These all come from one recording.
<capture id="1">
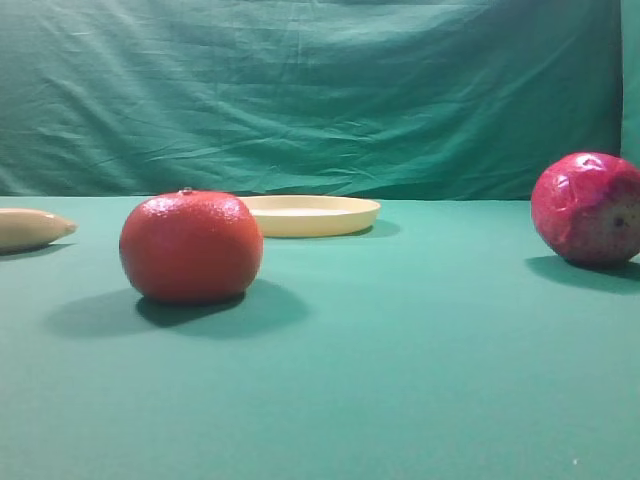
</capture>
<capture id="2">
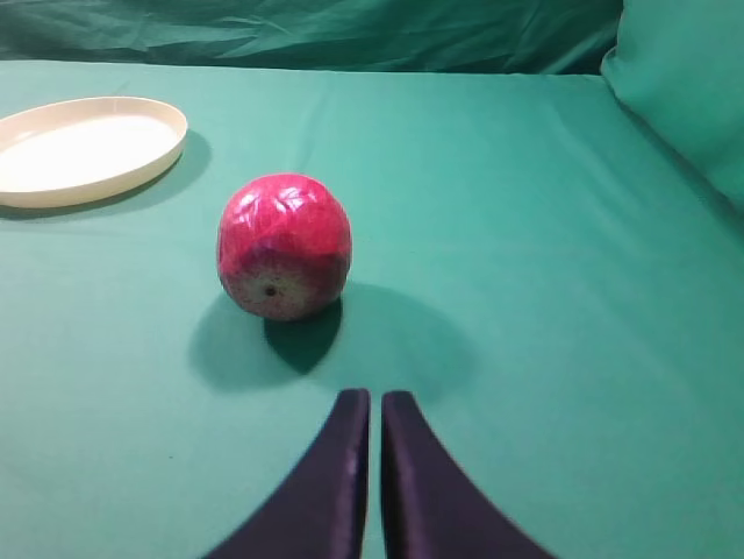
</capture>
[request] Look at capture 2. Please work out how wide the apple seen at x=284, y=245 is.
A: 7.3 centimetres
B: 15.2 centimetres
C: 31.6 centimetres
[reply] A
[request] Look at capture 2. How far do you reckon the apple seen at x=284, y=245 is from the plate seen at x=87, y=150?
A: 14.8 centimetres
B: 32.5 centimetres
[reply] B
